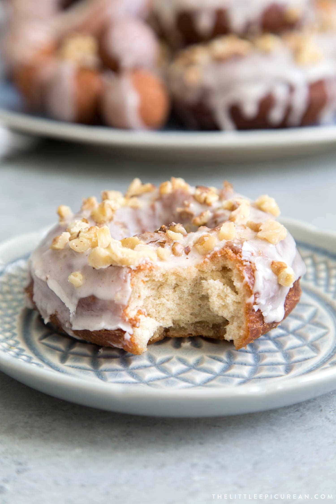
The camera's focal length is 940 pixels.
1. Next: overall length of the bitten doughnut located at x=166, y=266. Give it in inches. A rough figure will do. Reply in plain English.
Around 4 inches long.
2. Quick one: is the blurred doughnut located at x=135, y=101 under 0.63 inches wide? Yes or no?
No.
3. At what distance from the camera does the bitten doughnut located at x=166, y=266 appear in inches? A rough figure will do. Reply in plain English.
That's 12 inches.
